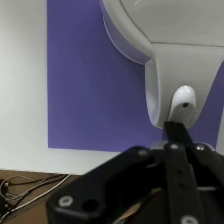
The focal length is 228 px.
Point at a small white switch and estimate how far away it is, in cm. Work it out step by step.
Pixel: (184, 98)
Opposite edges: (170, 103), (196, 108)
Size in pixels = sqrt((196 - 170)^2 + (108 - 103)^2) = 26 px
Actual size: about 1.8 cm
Depth = focal length * actual size / size in pixels = 228 * 1.8 / 26 = 15.8 cm
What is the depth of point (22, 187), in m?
1.142
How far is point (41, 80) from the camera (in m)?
0.317
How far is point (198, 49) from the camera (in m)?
0.146
